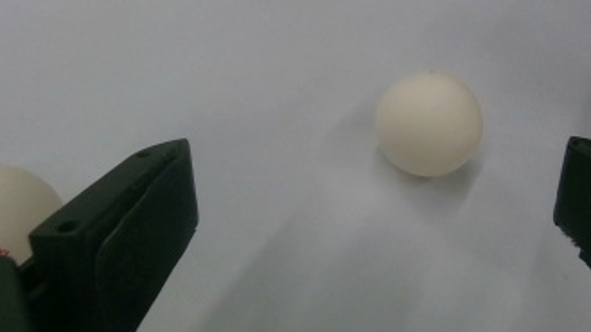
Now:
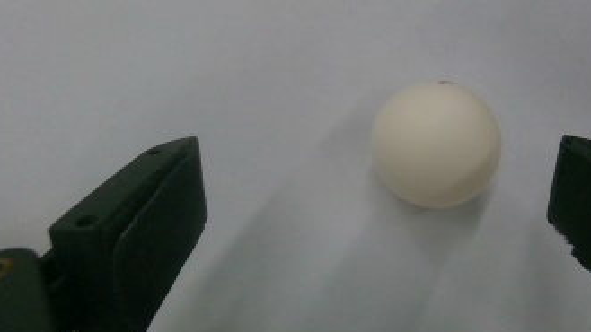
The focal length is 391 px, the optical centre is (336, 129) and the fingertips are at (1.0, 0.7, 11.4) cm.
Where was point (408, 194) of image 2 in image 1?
[409, 165]
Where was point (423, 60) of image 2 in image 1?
[419, 67]
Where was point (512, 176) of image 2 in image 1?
[498, 158]
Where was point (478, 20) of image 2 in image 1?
[468, 35]
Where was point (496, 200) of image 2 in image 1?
[483, 175]
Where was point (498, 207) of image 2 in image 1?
[485, 180]
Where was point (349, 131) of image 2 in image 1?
[356, 123]
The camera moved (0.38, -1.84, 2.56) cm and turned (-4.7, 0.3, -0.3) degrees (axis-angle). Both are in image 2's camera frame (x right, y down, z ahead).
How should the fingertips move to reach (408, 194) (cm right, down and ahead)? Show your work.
In image 1: (409, 165)
Lens distortion: small
Corrected for the turn = (409, 165) rotated by (4.7, -0.3, 0.3) degrees = (406, 133)
Shift in y = 133 − 194 = -61 px
Pixels from centre = 133 − 129 = 4 px
Depth = (focal length × move down − pixels from centre × move ahead) / shift = (391 × (-1.84) − 4 × 2.56) / (-61) = (-719.44 − 10.24) / (-61) = -729.68 / (-61) = 12.0 cm
Right of the camera = (x − centre x) × depth / focal length = (408 − 336) × 12.0 / 391 = 2.2 cm
Down from the camera = (y − centre y) × depth / focal length = (194 − 129) × 12.0 / 391 = 2.0 cm
From the fingertips = (right, down, depth) − fingertips = (2.2, 2.0, 12.0) − (1.0, 0.7, 11.4) = (1.2, 1.3, 0.6) cm
Is that point where the fingertips would close? maybe
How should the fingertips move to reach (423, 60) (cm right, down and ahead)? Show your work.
In image 1: (419, 67)
Lens distortion: small
Corrected for the turn = (419, 67) rotated by (4.7, -0.3, 0.3) degrees = (419, 34)
Shift in y = 34 − 60 = -26 px
Pixels from centre = 34 − 129 = -95 px
Depth = (focal length × move down − pixels from centre × move ahead) / shift = (391 × (-1.84) − (-95) × 2.56) / (-26) = (-719.44 − (-243.2)) / (-26) = -476.24 / (-26) = 18.3 cm
Right of the camera = (x − centre x) × depth / focal length = (423 − 336) × 18.3 / 391 = 4.1 cm
Down from the camera = (y − centre y) × depth / focal length = (60 − 129) × 18.3 / 391 = -3.2 cm
From the fingertips = (right, down, depth) − fingertips = (4.1, -3.2, 18.3) − (1.0, 0.7, 11.4) = (3.1, -3.9, 6.9) cm
Is that point where the fingertips would close? no
